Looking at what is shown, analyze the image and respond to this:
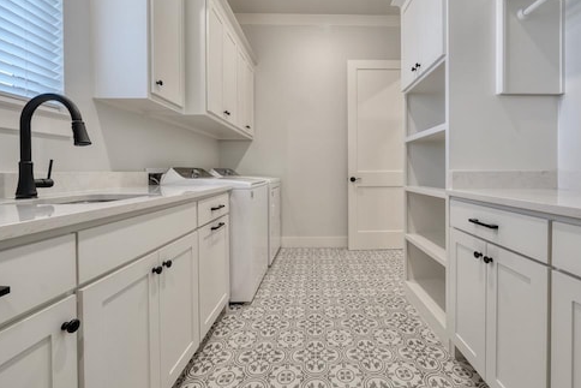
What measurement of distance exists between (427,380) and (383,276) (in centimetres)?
124

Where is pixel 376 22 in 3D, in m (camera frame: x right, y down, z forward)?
(1.03, -2.04, 3.24)

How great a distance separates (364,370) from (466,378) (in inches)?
17.5

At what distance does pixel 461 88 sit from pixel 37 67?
1.90 metres

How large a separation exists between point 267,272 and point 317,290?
1.98ft

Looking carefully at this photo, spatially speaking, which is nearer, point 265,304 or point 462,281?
point 462,281

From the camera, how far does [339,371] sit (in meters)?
1.38

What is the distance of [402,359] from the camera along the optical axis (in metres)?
1.43

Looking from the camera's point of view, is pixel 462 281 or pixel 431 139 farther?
pixel 431 139

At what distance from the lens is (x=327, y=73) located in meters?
3.38

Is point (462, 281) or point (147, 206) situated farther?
point (462, 281)

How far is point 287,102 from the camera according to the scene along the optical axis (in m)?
3.47

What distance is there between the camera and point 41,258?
0.66 metres

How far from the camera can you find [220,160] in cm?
358

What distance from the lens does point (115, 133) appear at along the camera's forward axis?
1802 mm

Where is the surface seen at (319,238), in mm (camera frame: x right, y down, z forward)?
(382, 521, 3534)

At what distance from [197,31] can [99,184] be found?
1.20m

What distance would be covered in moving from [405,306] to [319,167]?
1933mm

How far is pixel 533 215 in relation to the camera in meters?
0.83

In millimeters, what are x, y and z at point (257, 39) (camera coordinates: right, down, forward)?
(-371, -1860, 3427)

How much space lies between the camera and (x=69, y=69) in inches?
58.3

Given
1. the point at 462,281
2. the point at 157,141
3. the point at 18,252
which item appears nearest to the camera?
the point at 18,252

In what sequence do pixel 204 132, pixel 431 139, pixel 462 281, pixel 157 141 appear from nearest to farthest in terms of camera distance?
pixel 462 281 → pixel 431 139 → pixel 157 141 → pixel 204 132
